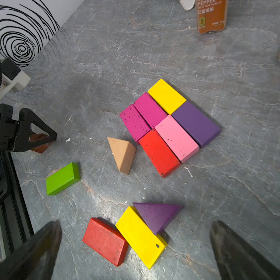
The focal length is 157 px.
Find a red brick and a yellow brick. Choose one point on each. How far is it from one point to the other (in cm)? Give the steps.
Red brick: at (105, 241), depth ≈ 20.0 cm
Yellow brick: at (140, 238), depth ≈ 18.5 cm
Difference in the image plane ≈ 4.6 cm
Depth difference = 20.0 − 18.5 = 1.5 cm
Straight-line distance = √(difference in the image plane² + depth difference²) = √(4.6² + 1.5²) = 4.8 cm
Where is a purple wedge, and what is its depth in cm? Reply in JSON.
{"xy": [156, 215], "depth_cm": 17.3}
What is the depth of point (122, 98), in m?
0.293
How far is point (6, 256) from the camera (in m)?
0.268
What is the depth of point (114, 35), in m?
0.372
